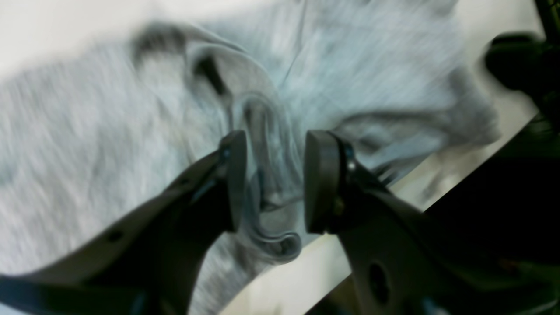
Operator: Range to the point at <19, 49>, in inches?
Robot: Approx. 5.0 inches.
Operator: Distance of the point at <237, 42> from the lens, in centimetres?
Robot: Approx. 16.3 centimetres.
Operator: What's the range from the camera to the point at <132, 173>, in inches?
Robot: Approx. 5.8 inches.
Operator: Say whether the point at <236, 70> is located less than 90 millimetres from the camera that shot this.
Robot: No.
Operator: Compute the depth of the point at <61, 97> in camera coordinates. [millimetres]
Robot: Approx. 135 millimetres.
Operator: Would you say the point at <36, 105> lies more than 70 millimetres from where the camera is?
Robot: Yes.
